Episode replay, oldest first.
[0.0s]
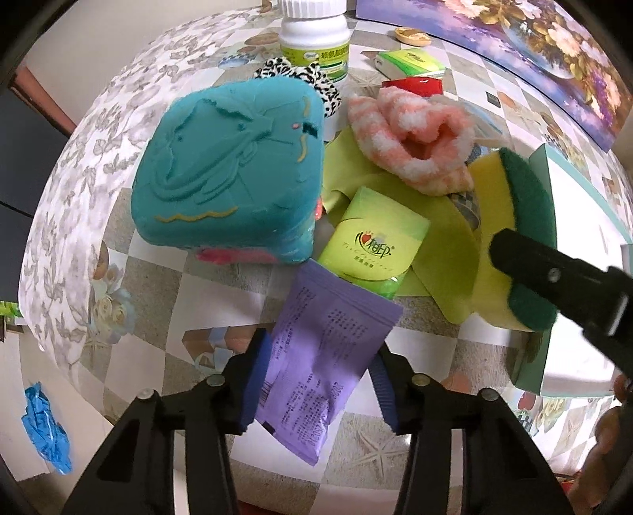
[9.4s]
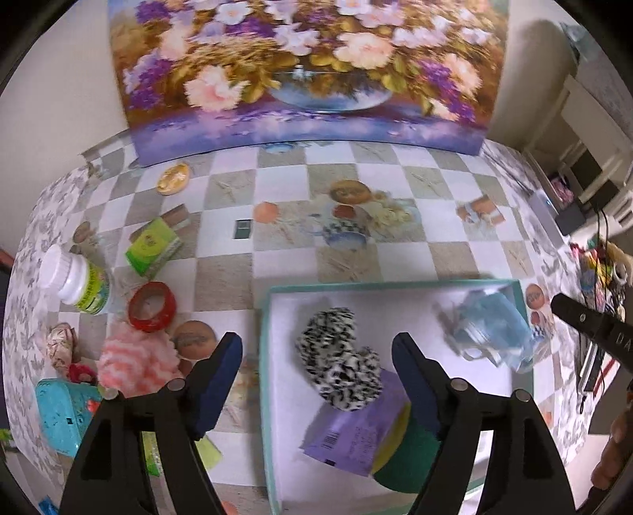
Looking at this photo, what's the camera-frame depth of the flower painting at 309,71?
23.3 cm.
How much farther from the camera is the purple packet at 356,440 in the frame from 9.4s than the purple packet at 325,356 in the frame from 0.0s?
5.9 cm.
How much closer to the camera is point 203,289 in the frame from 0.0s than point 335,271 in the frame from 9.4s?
9.1 cm.
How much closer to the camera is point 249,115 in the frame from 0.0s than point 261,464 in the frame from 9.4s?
9.7 cm.
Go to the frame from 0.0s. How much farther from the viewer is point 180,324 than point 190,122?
7.4 cm.
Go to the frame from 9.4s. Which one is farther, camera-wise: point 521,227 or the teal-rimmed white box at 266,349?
Point 521,227.
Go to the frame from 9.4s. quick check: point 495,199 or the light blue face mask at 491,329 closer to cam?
The light blue face mask at 491,329.
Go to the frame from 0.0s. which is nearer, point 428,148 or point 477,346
Point 428,148.
